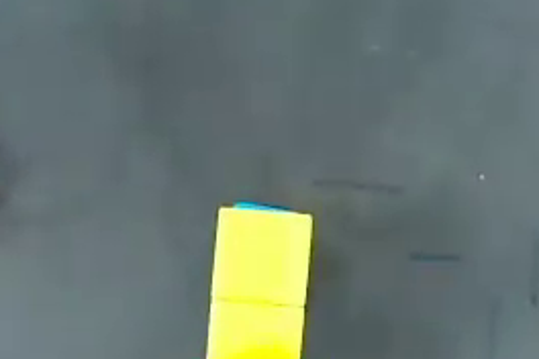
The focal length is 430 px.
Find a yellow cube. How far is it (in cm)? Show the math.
Position in the image: (264, 245)
Opposite edges: (214, 253), (310, 260)
Size in pixels = sqrt((310 - 214)^2 + (260 - 253)^2) = 96 px
Physical size ≈ 3.0 cm
Distance from the camera = focal length * physical size / size in pixels = 430 * 3.0 / 96 = 13.4 cm
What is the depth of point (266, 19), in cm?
23.1
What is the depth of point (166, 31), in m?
0.228
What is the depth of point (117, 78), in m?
0.225
